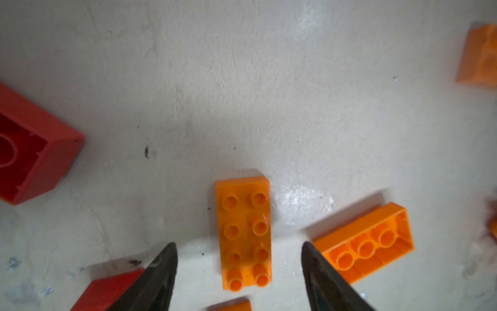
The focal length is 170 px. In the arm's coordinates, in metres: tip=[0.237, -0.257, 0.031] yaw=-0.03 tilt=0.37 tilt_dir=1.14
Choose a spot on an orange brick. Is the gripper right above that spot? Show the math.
Orange brick: pixel (243, 234)
Going straight down, the gripper lands at: (235, 241)
Offset right in the image ≈ 0.005 m
Offset up in the image ≈ 0.003 m
Image right, in the arm's axes = (cos(yaw), sin(yaw)) = (cos(-0.03), sin(-0.03)) = (1.000, -0.030)
Image up, in the arm's axes = (-sin(yaw), cos(yaw)) = (0.030, 1.000)
Move = offset right × image right + offset up × image up = 0.005 × (1.000, -0.030) + 0.003 × (0.030, 1.000) = (0.005, 0.003) m
New position = tip + move = (0.237, -0.257) + (0.005, 0.003) = (0.242, -0.254) m
Length of the move = √(0.005² + 0.003²) = 0.006 m
Lined up (within 0.02 m)? 0.006 < 0.02, so yes
